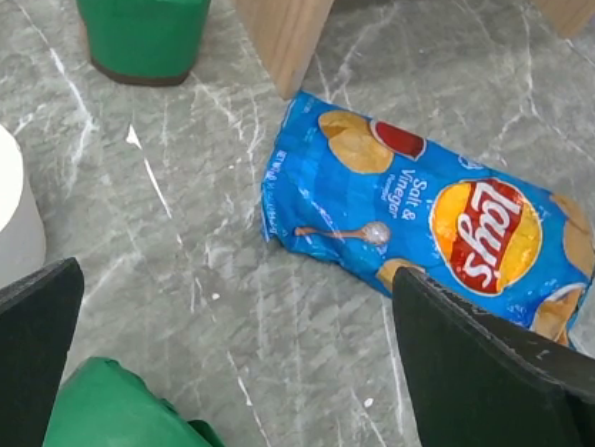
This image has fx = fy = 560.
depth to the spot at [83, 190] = 451 mm
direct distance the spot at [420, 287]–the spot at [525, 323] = 382 mm
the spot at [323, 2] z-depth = 441 mm
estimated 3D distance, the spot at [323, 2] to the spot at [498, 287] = 275 mm
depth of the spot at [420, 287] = 129 mm
